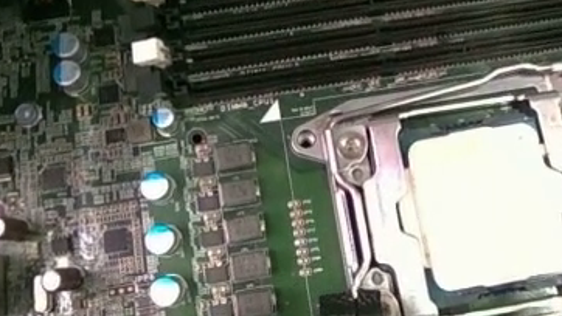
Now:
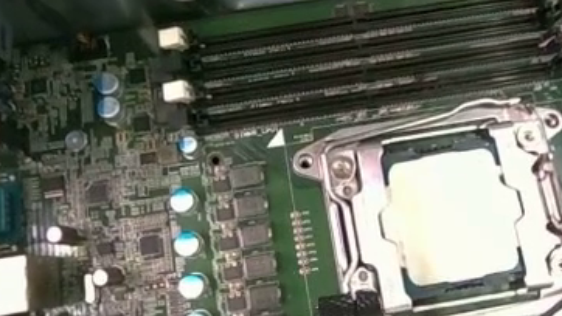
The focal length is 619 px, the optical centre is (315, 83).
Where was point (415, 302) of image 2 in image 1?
[442, 311]
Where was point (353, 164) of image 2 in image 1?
[364, 142]
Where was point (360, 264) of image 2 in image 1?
[374, 263]
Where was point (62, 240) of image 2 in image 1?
[6, 235]
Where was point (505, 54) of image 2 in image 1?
[545, 12]
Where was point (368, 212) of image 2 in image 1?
[384, 201]
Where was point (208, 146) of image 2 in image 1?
[188, 121]
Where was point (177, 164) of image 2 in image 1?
[151, 143]
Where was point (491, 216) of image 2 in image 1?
[534, 204]
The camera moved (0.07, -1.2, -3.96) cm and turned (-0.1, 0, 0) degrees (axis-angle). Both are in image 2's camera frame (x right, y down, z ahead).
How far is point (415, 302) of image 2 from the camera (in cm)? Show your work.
Match in image 1: (442, 311)
Lens distortion: small
Corrected for the turn = (442, 311) rotated by (0.1, 0, 0) degrees = (442, 310)
Disparity in x = 442 - 415 = 27 px
Pixels from centre = 442 - 315 = 127 px
Depth = (focal length × move right - pixels from centre × move ahead) / disparity = (619 × 0.07 - 127 × (-3.96)) / 27 = (43.33 - (-502.92)) / 27 = 546.25 / 27 = 20.2 cm
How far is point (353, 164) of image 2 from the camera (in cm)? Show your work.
Match in image 1: (364, 142)
Lens distortion: small
Corrected for the turn = (364, 142) rotated by (0.1, 0, 0) degrees = (364, 141)
Disparity in y = 141 - 164 = -23 px
Pixels from centre = 141 - 83 = 58 px
Depth = (focal length × move down - pixels from centre × move ahead) / disparity = (619 × (-1.2) - 58 × (-3.96)) / (-23) = (-742.8 - (-229.68)) / (-23) = -513.12 / (-23) = 22.3 cm
